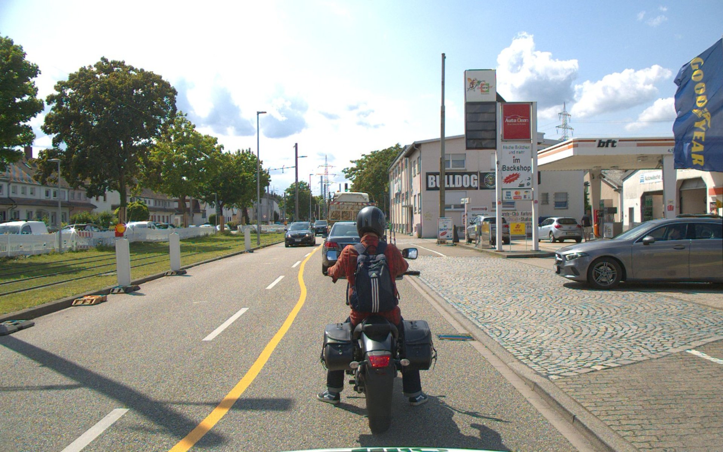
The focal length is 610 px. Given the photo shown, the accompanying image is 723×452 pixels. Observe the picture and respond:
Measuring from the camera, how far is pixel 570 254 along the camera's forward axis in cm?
1299

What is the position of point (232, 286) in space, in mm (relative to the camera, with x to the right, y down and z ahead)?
(-3250, 1466, 14647)

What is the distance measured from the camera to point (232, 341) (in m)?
7.85

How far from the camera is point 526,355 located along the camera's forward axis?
696 centimetres

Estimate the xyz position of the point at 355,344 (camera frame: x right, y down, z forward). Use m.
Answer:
(-0.09, 0.83, 4.33)

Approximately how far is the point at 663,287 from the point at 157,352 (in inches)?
400

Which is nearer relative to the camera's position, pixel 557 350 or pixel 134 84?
pixel 557 350

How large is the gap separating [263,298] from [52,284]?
25.3 ft

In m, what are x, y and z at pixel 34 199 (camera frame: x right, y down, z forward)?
(-35.31, -2.33, 64.47)

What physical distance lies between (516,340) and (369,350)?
3.74m

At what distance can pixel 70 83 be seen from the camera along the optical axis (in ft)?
130

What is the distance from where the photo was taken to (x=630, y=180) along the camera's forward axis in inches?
1926

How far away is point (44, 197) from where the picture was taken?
66.5 meters

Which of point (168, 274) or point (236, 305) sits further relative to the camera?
point (168, 274)

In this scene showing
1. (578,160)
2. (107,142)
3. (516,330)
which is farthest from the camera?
(107,142)

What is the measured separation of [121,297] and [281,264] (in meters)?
8.54

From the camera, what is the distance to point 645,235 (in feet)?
41.2

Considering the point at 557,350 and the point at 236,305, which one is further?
the point at 236,305

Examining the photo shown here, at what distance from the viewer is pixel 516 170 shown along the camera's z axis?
2573 cm

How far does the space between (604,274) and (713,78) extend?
771 centimetres

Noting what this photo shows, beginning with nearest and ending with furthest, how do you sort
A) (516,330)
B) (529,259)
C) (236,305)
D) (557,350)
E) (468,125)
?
(557,350)
(516,330)
(236,305)
(529,259)
(468,125)

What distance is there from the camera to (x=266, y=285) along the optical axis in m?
14.5

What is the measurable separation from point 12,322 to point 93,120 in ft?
108
